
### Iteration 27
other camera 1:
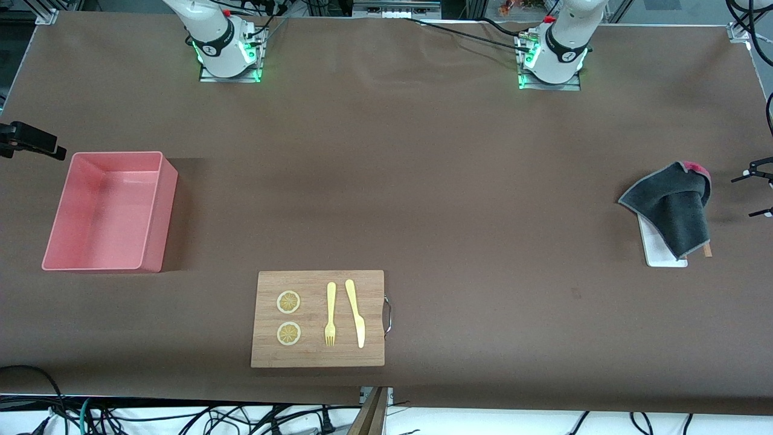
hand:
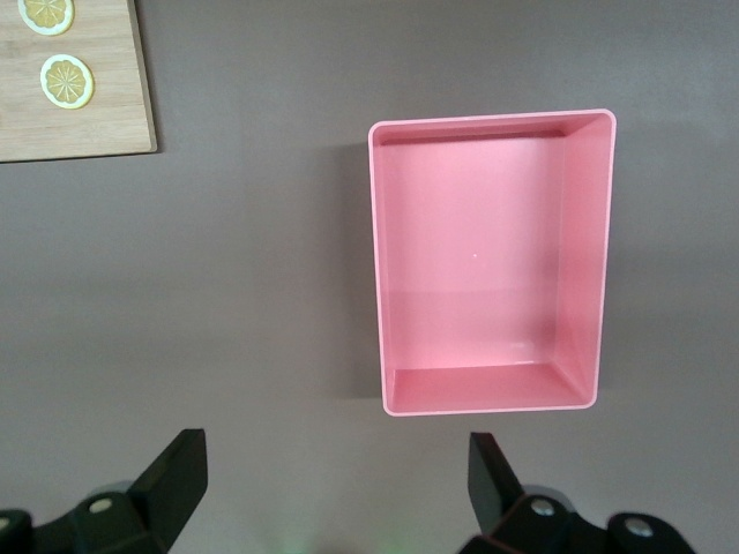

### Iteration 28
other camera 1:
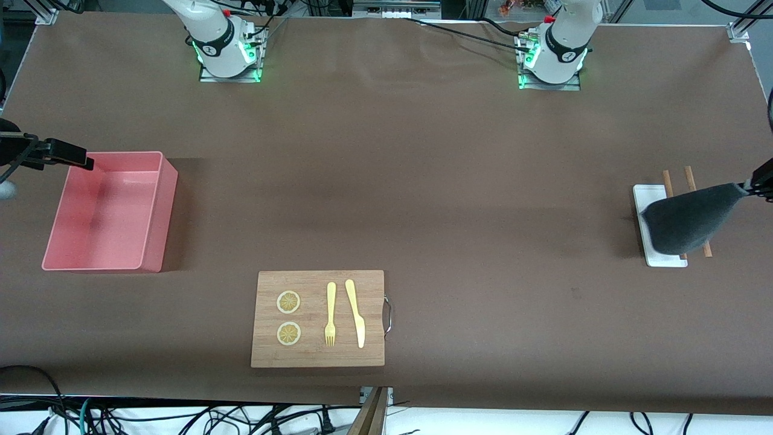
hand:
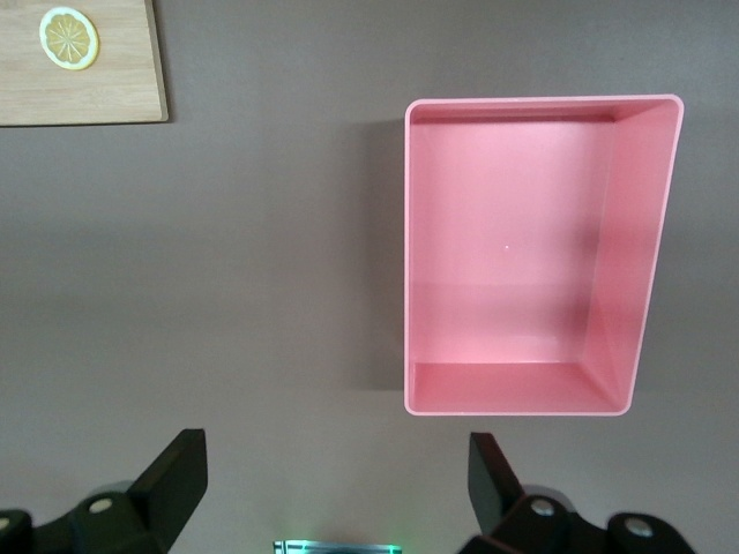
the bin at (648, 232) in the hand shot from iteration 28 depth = 16.9 inches
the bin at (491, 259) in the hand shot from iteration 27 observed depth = 22.2 inches
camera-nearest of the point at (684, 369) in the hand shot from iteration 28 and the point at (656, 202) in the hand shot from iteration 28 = the point at (656, 202) in the hand shot from iteration 28
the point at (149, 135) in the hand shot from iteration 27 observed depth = 20.8 inches
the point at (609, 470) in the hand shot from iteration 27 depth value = 24.7 inches
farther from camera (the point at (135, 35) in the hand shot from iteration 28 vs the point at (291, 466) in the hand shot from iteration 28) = the point at (291, 466) in the hand shot from iteration 28
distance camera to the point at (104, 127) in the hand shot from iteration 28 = 19.8 inches
